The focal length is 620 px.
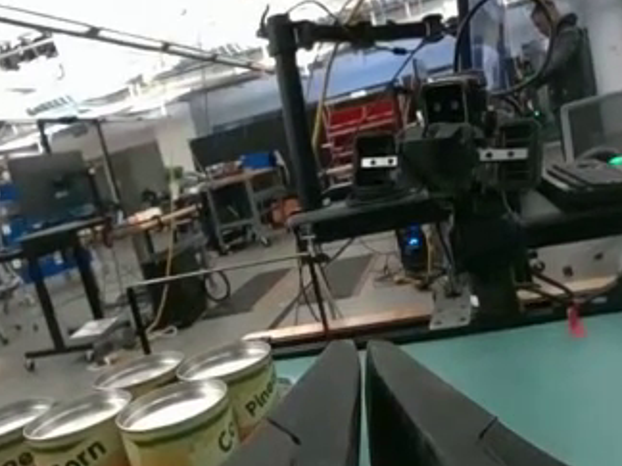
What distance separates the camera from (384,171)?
649mm

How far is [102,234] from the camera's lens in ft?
16.041

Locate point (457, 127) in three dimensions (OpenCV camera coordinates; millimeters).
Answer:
(138, -99, 590)

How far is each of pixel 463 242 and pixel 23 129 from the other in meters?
5.600

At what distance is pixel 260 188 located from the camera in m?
5.644

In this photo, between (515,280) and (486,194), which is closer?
(486,194)

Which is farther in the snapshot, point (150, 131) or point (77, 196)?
point (150, 131)

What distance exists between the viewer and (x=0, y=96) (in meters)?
5.342

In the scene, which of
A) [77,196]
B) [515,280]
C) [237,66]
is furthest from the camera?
[237,66]

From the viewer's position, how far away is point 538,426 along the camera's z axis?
521mm

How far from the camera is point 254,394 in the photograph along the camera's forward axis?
1.365 ft

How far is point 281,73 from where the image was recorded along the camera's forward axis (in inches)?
49.69

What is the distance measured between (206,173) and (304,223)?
436.9 centimetres

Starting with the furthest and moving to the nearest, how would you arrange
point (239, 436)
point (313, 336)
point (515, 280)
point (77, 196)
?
point (77, 196) → point (313, 336) → point (515, 280) → point (239, 436)

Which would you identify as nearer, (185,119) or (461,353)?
(461,353)

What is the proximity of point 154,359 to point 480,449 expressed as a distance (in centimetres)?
44.7

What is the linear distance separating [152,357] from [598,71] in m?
4.980

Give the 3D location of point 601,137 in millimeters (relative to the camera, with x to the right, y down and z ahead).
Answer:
(1713, -563, 3689)

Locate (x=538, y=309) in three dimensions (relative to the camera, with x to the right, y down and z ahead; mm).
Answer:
(284, 97, 776)

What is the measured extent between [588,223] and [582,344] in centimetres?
48.9

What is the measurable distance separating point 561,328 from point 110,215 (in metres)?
4.570

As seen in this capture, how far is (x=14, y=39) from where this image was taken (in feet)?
17.206

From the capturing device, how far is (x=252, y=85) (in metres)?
5.473
